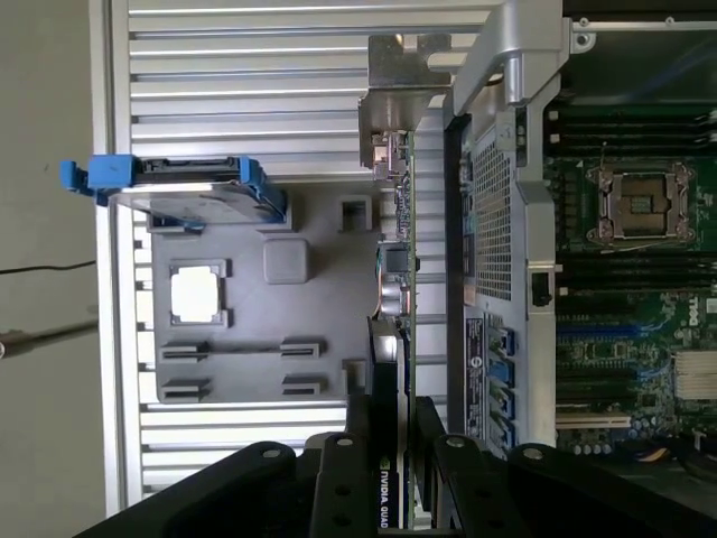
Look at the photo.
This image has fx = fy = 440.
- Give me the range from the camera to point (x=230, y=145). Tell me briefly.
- 0.421 meters.
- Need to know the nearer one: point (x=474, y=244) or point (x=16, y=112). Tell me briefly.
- point (x=474, y=244)
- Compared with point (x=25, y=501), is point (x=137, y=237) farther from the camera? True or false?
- false
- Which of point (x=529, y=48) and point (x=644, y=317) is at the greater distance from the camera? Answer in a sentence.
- Point (x=644, y=317) is farther.
